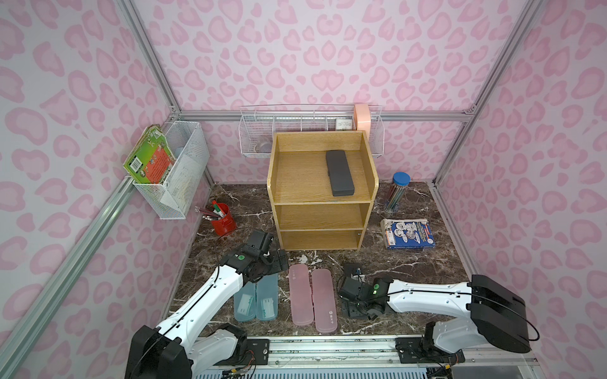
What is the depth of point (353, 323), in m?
0.809
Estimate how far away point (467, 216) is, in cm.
106.0
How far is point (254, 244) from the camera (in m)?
0.640
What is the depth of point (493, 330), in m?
0.421
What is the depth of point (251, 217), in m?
1.105
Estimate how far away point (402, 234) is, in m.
1.000
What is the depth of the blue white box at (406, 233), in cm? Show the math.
Physical size ≈ 21.6 cm
Edge pixels: (381, 233), (432, 233)
Size in the image = 432 - 381 = 51 px
Focal length ≈ 240 px
Depth = focal length · physical size / size in the image = 240 · 21.6 / 51 = 101.6 cm
